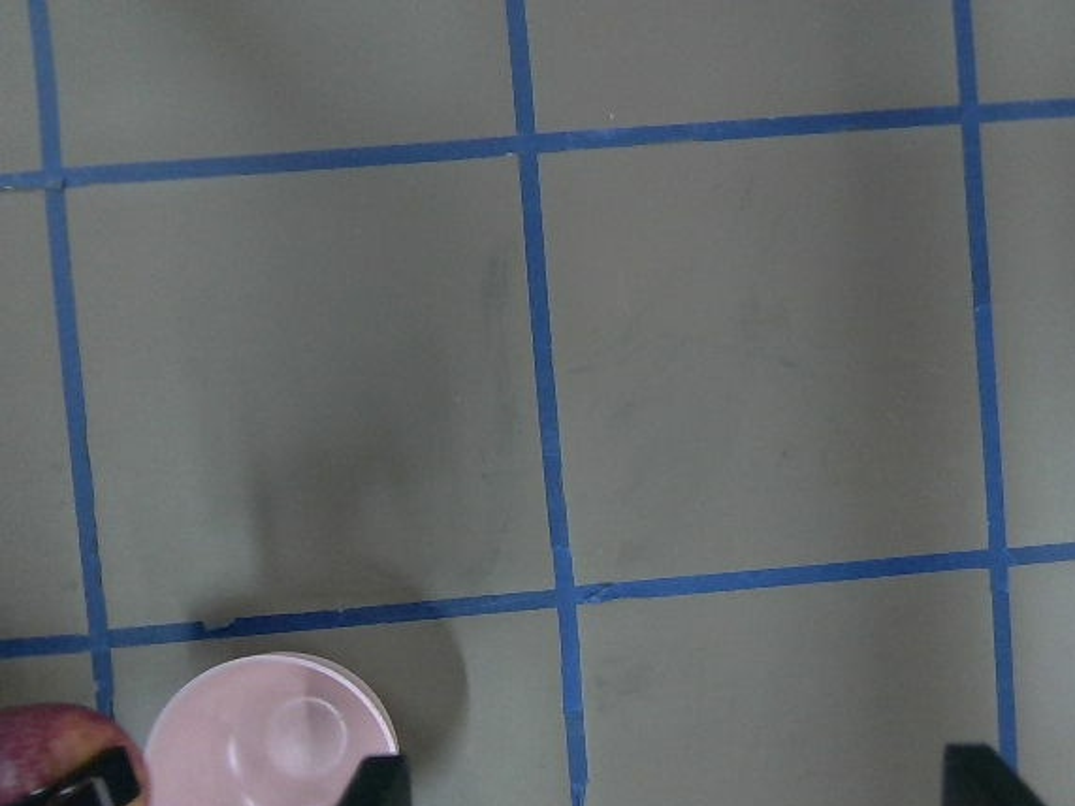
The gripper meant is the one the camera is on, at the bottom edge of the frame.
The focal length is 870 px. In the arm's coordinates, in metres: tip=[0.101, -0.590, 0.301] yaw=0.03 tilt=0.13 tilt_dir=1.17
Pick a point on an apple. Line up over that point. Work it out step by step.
Apple: at (48, 739)
Spot straight below the gripper: (605, 570)
Offset right in the image ≈ -0.220 m
Offset up in the image ≈ -0.043 m
Image right, in the arm's axes = (cos(yaw), sin(yaw)) = (cos(0.03), sin(0.03)) = (1.000, 0.030)
Image up, in the arm's axes = (-sin(yaw), cos(yaw)) = (-0.030, 1.000)
Move = offset right * image right + offset up * image up = -0.220 * (1.000, 0.030) + (-0.043) * (-0.030, 1.000) = (-0.219, -0.050) m
New position = tip + move = (0.101, -0.590) + (-0.219, -0.050) = (-0.118, -0.640) m
Length of the move = sqrt((-0.219)^2 + (-0.050)^2) = 0.225 m
Lined up to begin with (within 0.02 m)? 0.225 >= 0.02, so no
